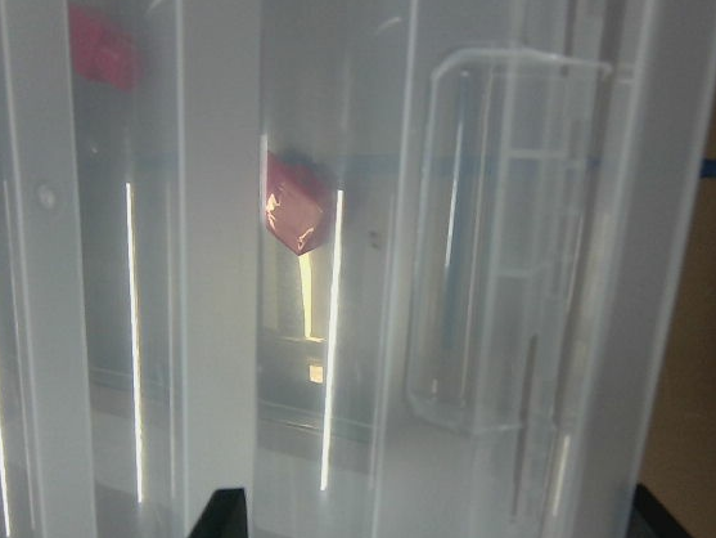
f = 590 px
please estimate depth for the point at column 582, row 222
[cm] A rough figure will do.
13

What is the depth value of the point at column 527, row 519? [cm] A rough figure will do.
15

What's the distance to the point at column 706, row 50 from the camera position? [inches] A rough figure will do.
4

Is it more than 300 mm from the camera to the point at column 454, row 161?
no

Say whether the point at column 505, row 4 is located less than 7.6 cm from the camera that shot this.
no

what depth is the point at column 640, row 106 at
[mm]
112

